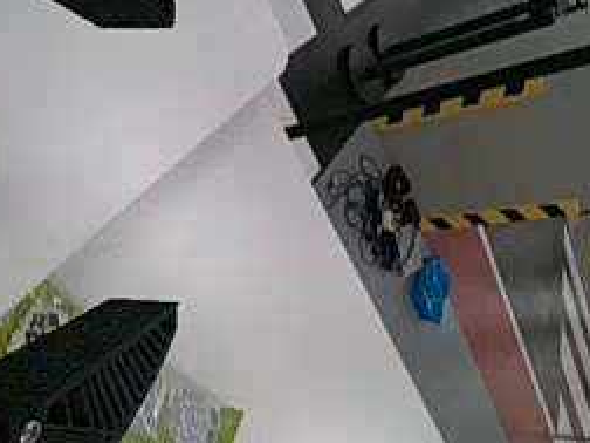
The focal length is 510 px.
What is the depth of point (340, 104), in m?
2.235
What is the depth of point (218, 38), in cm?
49.8
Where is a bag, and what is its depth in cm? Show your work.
Location: (429, 289)
Edge pixels: (430, 256), (430, 322)
Span in pixels = 322 - 256 = 66 px
Real span ≈ 32.2 cm
Depth = focal length × real span / span in pixels = 510 × 32.2 / 66 = 248.8 cm
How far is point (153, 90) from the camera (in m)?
0.418
